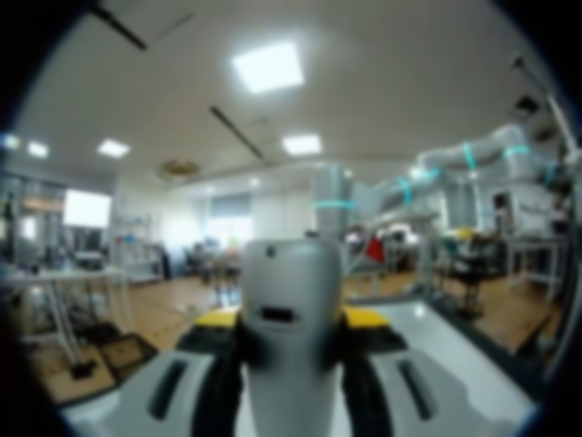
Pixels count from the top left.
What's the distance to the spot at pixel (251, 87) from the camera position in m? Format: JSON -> {"estimate_m": 1.64}
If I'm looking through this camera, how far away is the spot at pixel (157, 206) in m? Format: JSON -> {"estimate_m": 4.24}
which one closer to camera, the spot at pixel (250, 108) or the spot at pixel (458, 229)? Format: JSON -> {"estimate": "spot at pixel (250, 108)"}
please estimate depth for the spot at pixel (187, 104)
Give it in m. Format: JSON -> {"estimate_m": 1.75}
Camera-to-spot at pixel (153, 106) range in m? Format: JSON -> {"estimate_m": 1.56}
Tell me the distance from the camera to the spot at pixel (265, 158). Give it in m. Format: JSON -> {"estimate_m": 3.74}
